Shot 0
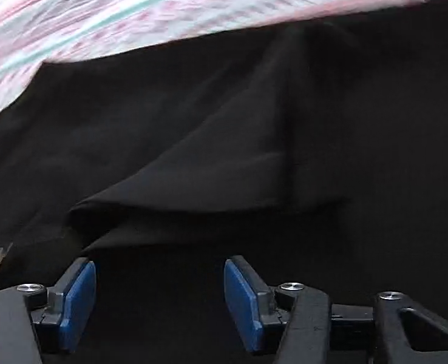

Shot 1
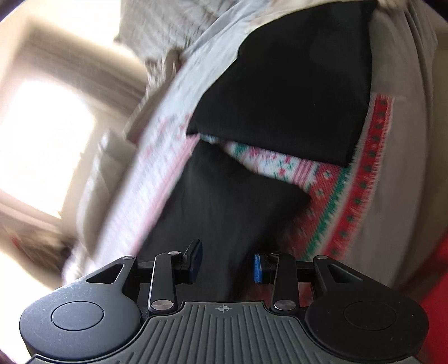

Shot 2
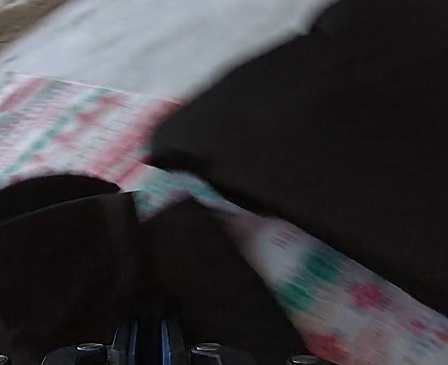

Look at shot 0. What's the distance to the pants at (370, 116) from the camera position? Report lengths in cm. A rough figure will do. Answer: about 22 centimeters
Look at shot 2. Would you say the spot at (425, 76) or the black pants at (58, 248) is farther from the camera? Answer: the spot at (425, 76)
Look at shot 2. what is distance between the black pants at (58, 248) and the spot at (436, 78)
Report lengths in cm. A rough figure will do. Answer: about 19 centimeters
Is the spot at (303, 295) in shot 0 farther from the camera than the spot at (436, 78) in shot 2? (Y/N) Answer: N
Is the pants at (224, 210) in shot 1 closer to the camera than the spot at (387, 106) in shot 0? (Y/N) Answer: Y
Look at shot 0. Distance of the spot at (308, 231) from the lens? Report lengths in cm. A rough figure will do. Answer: about 20 centimeters
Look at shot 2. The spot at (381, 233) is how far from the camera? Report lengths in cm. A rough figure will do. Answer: about 15 centimeters
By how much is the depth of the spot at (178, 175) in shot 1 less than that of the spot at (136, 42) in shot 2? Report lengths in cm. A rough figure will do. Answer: 16 centimeters
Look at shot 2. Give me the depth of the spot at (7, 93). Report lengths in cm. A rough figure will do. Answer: about 56 centimeters
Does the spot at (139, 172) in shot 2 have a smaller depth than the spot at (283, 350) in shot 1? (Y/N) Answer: N
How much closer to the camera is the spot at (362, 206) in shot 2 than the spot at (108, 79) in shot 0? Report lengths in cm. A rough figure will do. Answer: 19 centimeters
